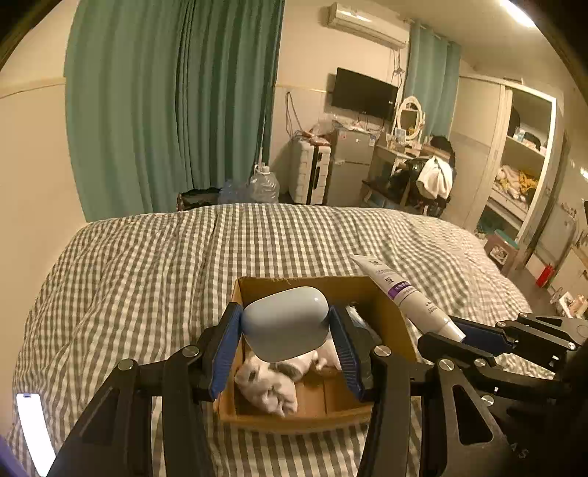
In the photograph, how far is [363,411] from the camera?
173 mm

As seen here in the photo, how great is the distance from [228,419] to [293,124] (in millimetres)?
2211

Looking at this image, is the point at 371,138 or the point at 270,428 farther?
the point at 371,138

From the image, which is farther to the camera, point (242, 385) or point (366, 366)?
point (242, 385)

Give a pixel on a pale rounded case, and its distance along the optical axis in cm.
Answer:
(284,323), 10.8 cm

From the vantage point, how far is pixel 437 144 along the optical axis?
222.1 centimetres

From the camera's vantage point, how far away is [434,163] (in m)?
1.272

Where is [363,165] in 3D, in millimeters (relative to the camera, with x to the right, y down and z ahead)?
(706, -833, 2021)

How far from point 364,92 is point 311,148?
93.2 cm

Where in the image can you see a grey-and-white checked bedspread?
[147, 275]

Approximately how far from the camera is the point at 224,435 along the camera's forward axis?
20.7 centimetres

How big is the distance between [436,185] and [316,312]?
62.53 inches

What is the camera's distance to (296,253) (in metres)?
0.487

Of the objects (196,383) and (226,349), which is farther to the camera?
(226,349)

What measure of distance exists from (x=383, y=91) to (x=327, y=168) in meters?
1.156

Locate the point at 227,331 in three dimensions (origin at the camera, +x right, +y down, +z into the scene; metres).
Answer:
(-0.027, 0.035, 0.091)

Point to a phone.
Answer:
[35,429]

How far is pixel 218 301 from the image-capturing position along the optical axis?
0.365 meters

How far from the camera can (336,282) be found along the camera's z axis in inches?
12.50

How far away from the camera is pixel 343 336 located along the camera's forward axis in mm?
90

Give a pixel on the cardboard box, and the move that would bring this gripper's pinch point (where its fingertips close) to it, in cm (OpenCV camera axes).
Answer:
(320,418), offset (2.8, 12.1, 3.7)
